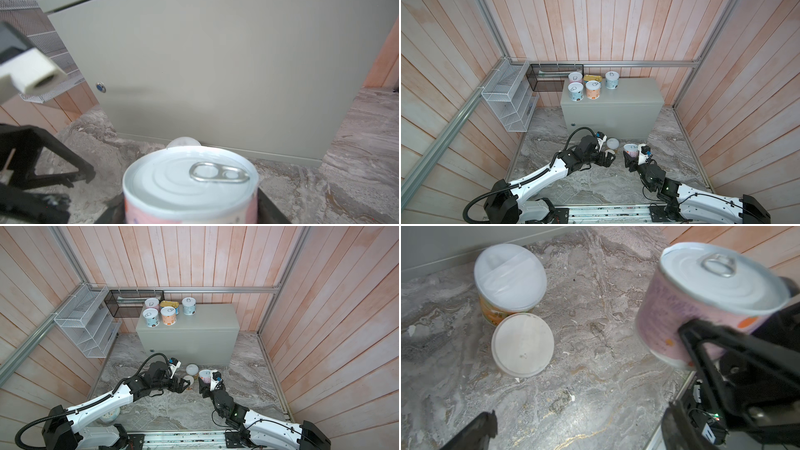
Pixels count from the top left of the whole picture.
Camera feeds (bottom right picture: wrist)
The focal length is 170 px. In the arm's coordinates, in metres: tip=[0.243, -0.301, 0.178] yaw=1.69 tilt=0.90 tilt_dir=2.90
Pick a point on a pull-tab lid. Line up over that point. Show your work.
Pull-tab lid: at (707, 301)
Where the gripper would land: (523, 403)
Gap right in the picture ≈ 0.060 m
Gap up in the picture ≈ 0.057 m
Picture right, in the arm's axes = (cos(yaw), sin(yaw)) = (cos(1.69), sin(1.69)) = (-0.119, 0.993)
Picture up, in the arm's axes = (-sin(yaw), cos(yaw)) = (-0.993, -0.119)
Move = gap right × picture right + gap up × picture up = 0.060 × (-0.119, 0.993) + 0.057 × (-0.993, -0.119) = (-0.064, 0.053) m
New position = tip + move = (0.243, -0.301) + (-0.064, 0.053) = (0.179, -0.248) m
Distance to move = √((-0.064)² + 0.053²) = 0.083 m
Lined up before the move (within 0.02 m)? 0.083 ≥ 0.02, so no
